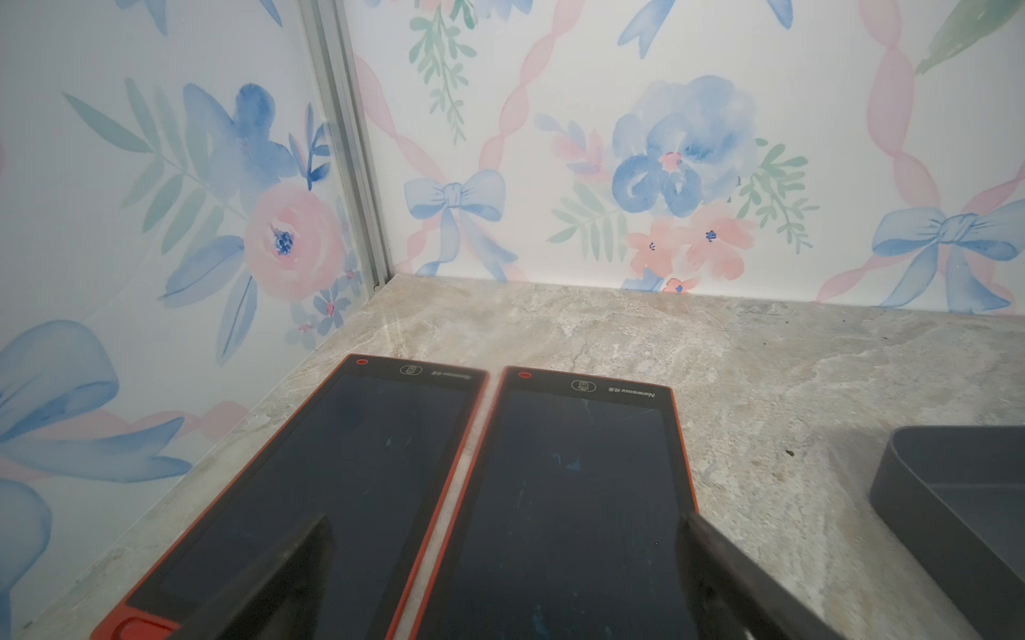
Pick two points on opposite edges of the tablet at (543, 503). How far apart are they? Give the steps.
True span ~ 14.5 cm
Opposite edges: (458, 503), (695, 505)
Span in the image = sqrt((695 - 458)**2 + (505 - 503)**2) = 237 px
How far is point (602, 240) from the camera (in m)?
0.471
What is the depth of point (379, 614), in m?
0.177
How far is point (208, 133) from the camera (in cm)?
30.7
